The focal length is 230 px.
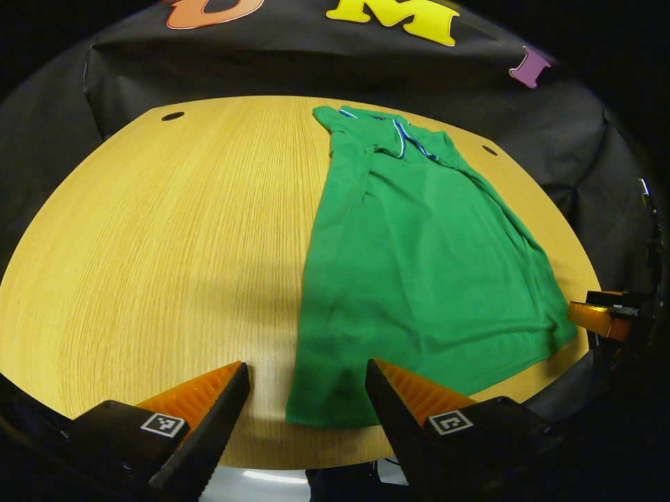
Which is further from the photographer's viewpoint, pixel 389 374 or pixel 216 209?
pixel 216 209

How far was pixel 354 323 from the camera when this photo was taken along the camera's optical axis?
0.157 meters

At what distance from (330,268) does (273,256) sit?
48 mm

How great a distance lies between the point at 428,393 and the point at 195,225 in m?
0.228

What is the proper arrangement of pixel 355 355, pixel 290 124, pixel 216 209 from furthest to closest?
pixel 290 124 → pixel 216 209 → pixel 355 355

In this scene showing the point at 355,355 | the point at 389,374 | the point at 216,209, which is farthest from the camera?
the point at 216,209

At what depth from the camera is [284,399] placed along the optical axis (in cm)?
11.7

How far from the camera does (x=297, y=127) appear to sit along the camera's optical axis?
1.022 ft

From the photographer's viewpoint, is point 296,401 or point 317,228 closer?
point 296,401

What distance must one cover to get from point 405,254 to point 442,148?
12.31 inches

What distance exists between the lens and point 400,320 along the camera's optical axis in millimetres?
163

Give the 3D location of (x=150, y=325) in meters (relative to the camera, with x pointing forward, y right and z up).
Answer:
(0.116, -0.138, -0.066)

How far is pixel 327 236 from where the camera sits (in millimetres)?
197

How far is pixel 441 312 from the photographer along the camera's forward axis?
173 mm

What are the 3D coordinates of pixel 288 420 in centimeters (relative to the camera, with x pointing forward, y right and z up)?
(10.6, -2.7, -13.1)

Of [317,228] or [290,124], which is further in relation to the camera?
[290,124]

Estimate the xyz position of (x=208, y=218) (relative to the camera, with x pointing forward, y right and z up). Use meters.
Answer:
(0.182, -0.118, 0.035)

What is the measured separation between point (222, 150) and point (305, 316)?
262mm

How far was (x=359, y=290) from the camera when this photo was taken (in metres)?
0.174

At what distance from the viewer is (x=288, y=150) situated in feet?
0.876

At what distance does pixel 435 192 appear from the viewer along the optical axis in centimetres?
26.9

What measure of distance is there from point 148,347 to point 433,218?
0.312 m

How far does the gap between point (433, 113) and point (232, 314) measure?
2.370ft
